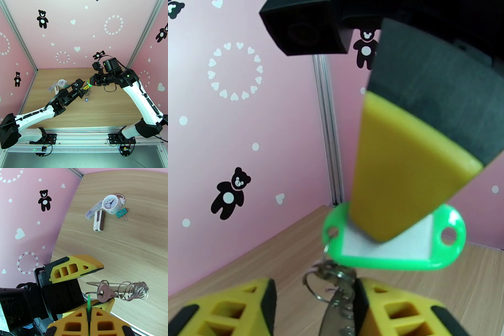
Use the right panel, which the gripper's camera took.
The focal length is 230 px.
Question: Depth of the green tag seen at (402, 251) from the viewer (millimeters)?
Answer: Approximately 66 millimeters

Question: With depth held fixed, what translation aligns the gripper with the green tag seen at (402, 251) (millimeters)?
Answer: Right 26 millimeters; up 32 millimeters

